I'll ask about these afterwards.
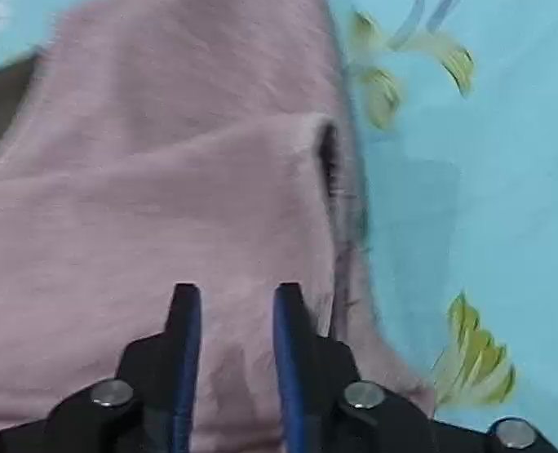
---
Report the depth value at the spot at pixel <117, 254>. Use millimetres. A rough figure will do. 170
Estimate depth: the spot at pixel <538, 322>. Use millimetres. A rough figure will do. 134
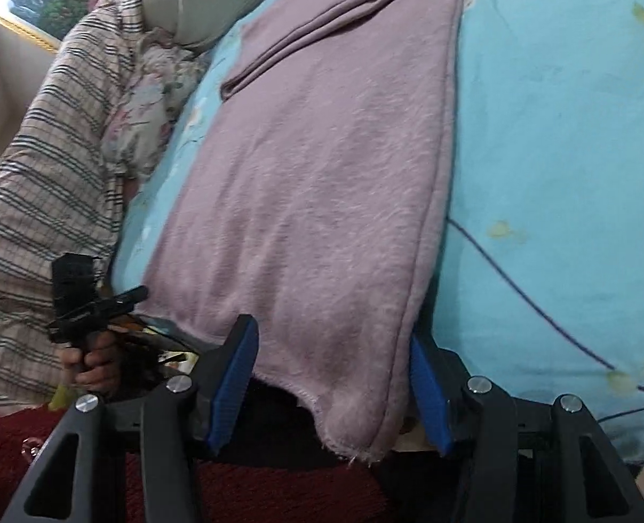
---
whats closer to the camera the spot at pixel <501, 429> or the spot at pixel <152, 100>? spot at pixel <501, 429>
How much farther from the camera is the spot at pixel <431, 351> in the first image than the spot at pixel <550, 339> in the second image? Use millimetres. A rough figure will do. 50
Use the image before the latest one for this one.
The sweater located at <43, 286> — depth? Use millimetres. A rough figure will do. 174
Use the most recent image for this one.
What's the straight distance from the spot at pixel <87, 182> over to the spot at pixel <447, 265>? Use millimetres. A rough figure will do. 847
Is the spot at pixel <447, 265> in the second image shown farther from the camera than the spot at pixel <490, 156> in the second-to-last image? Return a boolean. false
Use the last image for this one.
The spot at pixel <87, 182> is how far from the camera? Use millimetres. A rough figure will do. 657
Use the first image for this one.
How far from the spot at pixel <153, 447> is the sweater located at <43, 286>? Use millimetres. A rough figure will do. 125
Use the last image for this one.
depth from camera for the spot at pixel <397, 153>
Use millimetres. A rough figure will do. 166
